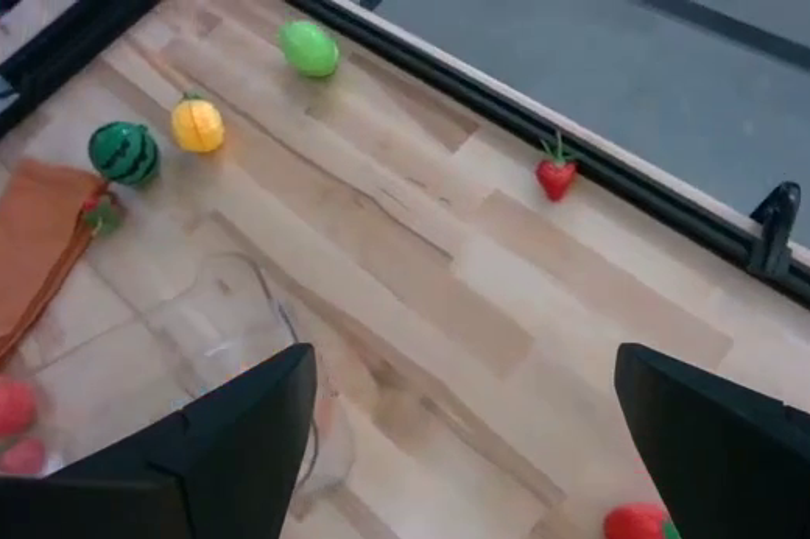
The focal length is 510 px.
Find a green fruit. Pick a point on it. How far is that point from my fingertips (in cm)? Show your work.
Where the fingertips would meet: pixel (483, 366), depth ≈ 10.9 cm
Green fruit: pixel (307, 45), depth ≈ 49.1 cm
Forward = object depth − fingertip depth = 49.1 − 10.9 = 38.2 cm
Right of the fingertips ≈ -13.4 cm
Down from the fingertips ≈ -24.7 cm
Straight-line distance = √(forward² + right² + down²) = √(38.2² + (-13.4)² + (-24.7)²) = 47.4 cm
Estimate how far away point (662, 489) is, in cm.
9.1
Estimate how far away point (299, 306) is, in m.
0.44
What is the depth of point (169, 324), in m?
0.45
